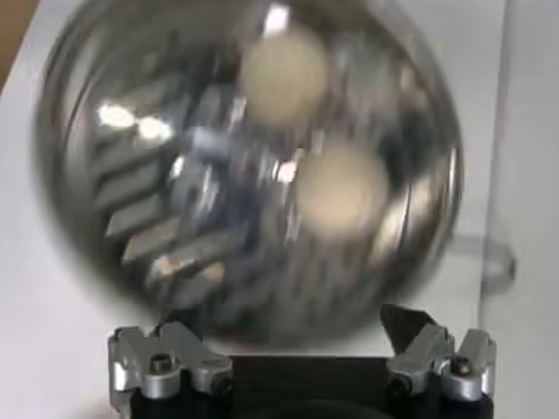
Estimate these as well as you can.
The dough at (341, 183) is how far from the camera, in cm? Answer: 35.1 centimeters or so.
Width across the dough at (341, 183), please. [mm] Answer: I'd estimate 73 millimeters.
